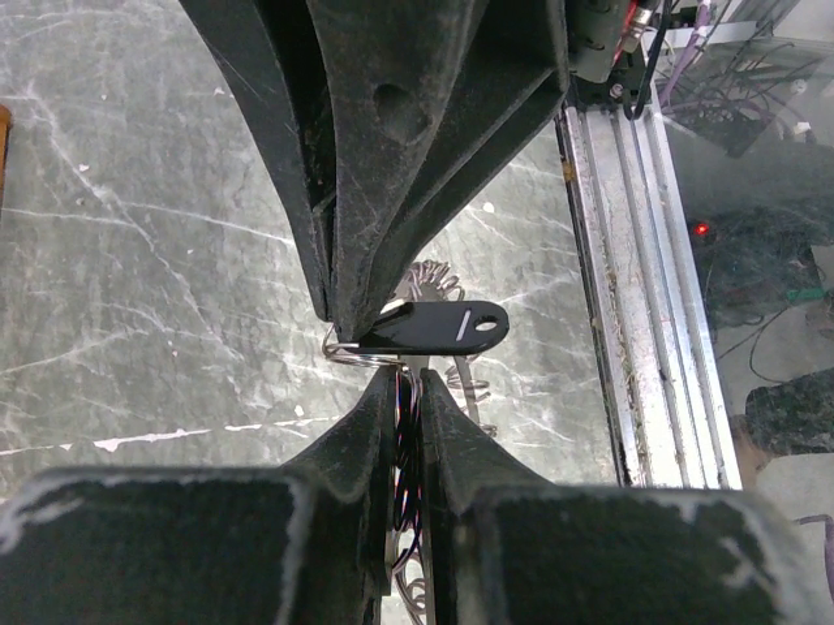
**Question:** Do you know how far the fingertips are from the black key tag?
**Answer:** 0.022 m

